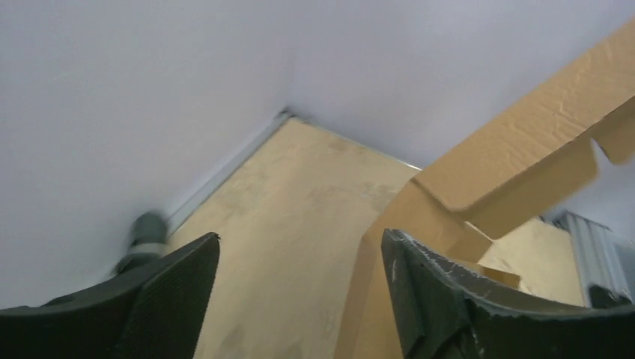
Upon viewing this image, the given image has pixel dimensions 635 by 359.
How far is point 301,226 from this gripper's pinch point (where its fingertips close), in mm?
450

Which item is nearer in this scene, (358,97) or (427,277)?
(427,277)

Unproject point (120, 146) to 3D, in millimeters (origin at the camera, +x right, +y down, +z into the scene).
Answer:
(-268, -48, 423)

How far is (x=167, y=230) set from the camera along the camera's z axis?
503mm

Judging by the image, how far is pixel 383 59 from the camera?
71.1 centimetres

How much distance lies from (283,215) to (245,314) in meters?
0.195

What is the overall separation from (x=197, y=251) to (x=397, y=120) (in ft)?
2.403

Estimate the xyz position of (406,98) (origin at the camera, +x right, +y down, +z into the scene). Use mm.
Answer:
(194, -195, 743)

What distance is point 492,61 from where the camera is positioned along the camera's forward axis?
0.628 meters

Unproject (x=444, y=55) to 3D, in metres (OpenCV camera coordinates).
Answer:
(0.250, -0.260, 0.657)

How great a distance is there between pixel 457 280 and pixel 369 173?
2.140 ft

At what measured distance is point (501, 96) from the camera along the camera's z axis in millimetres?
658

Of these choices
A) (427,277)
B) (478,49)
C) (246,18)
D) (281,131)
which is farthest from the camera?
(281,131)

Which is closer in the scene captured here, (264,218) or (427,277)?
(427,277)

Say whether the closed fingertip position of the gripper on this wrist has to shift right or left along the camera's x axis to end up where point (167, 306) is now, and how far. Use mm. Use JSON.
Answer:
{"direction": "left", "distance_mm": 34}

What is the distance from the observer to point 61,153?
0.353 meters

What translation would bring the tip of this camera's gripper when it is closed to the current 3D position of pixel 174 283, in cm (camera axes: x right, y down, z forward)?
(-3.4, 0.5, -5.8)

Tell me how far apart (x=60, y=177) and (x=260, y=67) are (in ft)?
1.398

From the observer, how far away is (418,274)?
0.098 meters

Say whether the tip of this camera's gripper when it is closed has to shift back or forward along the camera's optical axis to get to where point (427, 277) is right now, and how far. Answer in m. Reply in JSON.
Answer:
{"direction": "back", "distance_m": 0.057}

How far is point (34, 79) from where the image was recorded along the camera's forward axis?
30.3cm

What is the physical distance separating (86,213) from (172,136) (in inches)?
6.42

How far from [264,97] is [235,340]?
51.6 centimetres

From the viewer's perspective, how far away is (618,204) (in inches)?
27.38

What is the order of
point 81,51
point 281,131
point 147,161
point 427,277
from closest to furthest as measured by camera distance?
point 427,277 < point 81,51 < point 147,161 < point 281,131

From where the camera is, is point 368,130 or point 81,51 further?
point 368,130

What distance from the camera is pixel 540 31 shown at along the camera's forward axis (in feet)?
1.866
